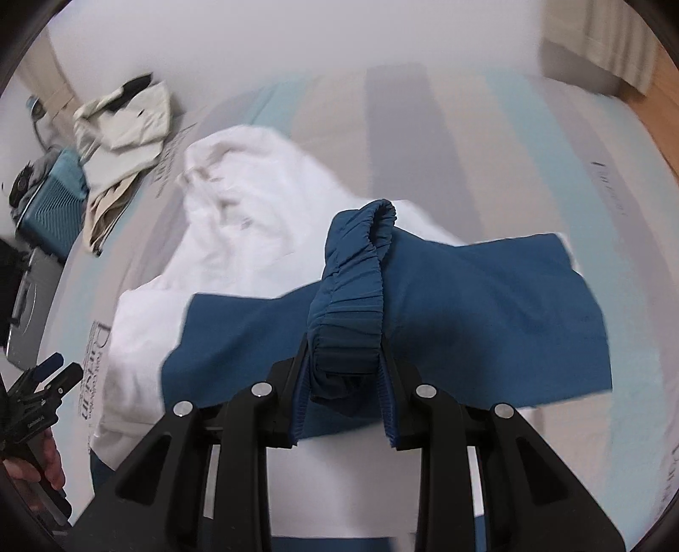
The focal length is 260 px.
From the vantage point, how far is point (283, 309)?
0.819ft

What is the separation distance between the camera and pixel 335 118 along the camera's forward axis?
449 millimetres

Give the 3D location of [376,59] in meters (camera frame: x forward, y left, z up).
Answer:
(0.524, -0.088, 0.596)

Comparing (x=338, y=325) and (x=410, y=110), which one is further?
(x=410, y=110)

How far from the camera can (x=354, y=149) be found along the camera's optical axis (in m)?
0.40

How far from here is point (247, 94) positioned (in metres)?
0.57

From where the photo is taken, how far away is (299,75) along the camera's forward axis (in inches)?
22.48

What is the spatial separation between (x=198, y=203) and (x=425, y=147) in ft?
1.27

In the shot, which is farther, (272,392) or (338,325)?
(338,325)

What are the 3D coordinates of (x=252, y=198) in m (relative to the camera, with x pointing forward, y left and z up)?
(0.355, 0.136, 0.116)

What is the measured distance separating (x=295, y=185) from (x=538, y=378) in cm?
38.0

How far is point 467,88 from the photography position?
1.404 feet

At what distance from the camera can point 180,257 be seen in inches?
12.81

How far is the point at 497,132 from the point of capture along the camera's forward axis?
36.9 cm

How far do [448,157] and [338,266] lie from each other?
0.35 m

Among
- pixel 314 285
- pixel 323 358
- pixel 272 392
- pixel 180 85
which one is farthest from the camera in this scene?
pixel 180 85

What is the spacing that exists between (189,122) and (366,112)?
541 millimetres

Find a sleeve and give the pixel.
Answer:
(488, 314)
